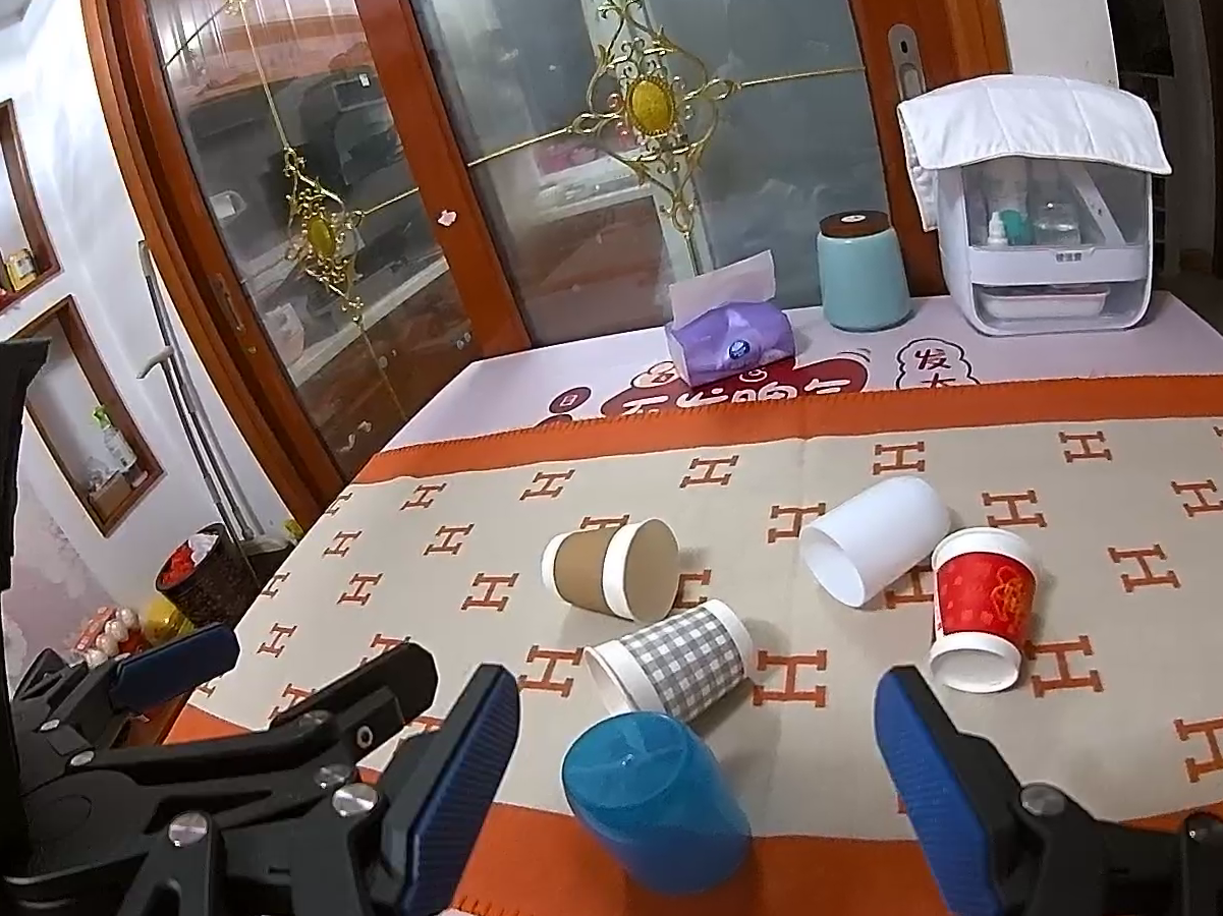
In a left-right flipped copy of this picture, which side would the blue plastic cup at (x=656, y=802) be on relative to the red cup at (x=981, y=609), left or right? Answer: Right
Seen from the reverse side of a transparent slide of this photo, which side of the grey checked paper cup at (x=669, y=659) is the red cup at (x=981, y=609) on: right or left? Answer: Left
Which side should I shove the white cup at (x=873, y=537) from, right or left, so it slides out of the frame across the closer side edge? Answer: Left
